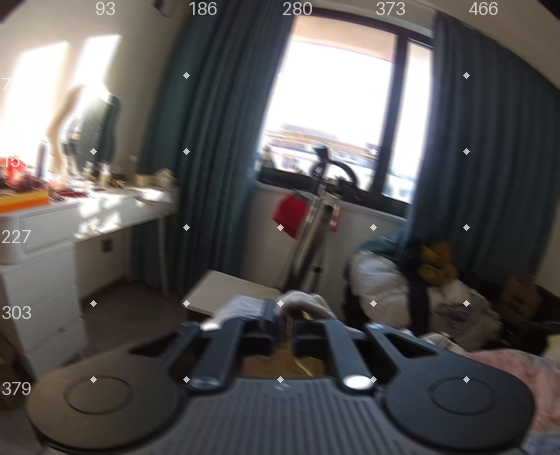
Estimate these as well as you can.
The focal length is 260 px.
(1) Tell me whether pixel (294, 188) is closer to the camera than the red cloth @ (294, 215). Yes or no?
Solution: no
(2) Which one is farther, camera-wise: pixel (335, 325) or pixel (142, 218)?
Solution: pixel (142, 218)
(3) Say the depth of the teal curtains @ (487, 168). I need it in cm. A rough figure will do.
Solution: 126
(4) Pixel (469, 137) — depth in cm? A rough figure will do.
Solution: 125
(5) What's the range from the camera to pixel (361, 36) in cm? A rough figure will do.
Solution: 139
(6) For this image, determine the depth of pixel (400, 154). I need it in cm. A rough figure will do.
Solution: 154
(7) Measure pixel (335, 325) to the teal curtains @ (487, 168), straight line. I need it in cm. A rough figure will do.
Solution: 181
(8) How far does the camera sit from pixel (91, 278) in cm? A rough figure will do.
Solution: 132
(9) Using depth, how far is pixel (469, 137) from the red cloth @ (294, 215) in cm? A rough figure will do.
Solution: 125
